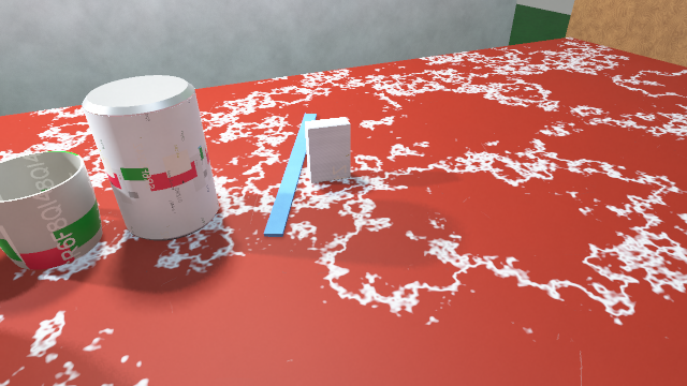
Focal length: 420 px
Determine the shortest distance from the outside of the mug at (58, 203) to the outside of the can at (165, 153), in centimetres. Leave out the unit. 1.3
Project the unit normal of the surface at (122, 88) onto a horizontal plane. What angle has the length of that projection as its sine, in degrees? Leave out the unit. 0
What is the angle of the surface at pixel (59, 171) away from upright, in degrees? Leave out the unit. 2
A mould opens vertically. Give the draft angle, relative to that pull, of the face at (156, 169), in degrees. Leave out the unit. 0
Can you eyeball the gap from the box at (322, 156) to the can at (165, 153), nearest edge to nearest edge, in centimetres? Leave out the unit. 8.6
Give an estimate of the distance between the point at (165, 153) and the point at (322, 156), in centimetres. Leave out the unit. 14.0
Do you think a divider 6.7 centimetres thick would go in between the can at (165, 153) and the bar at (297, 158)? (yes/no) No
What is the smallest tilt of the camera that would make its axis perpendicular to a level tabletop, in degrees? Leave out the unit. 57
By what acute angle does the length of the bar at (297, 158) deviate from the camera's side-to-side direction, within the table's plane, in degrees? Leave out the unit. 87
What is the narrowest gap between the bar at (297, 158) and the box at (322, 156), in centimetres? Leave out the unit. 0.8
